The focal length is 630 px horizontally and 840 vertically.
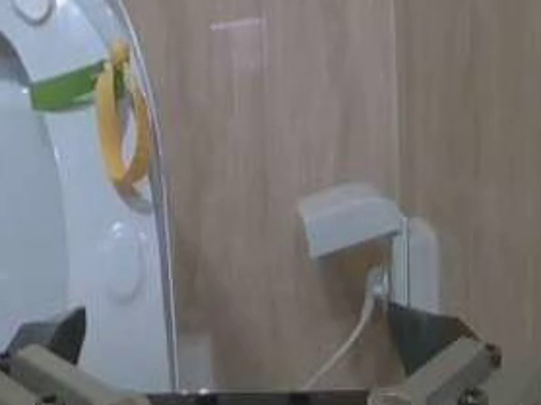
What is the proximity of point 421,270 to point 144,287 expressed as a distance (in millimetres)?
346

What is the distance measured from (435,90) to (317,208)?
0.176 meters

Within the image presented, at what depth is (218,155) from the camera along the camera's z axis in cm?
86.7

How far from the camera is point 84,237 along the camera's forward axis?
0.520m

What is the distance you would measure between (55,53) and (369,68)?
0.459 m

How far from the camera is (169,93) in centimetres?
85.9

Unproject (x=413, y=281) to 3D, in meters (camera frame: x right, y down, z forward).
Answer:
(0.159, 0.065, 0.717)

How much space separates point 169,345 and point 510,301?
0.316 m

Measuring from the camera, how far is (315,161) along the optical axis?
86.9 cm

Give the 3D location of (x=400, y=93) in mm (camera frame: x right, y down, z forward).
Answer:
(179, -113, 870)

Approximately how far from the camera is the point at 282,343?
879mm

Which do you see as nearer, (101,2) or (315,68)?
(101,2)

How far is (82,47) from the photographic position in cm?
55.0

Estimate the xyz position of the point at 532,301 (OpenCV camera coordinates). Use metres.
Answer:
(0.224, 0.063, 0.560)

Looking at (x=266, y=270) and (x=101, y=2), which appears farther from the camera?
(x=266, y=270)

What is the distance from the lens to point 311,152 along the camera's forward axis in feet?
2.849

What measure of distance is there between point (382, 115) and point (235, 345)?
1.030 ft

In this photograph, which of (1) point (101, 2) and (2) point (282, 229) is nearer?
(1) point (101, 2)

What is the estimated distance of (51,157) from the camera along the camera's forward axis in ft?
1.912

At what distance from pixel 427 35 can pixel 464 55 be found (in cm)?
10.2

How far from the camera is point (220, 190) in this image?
870 mm
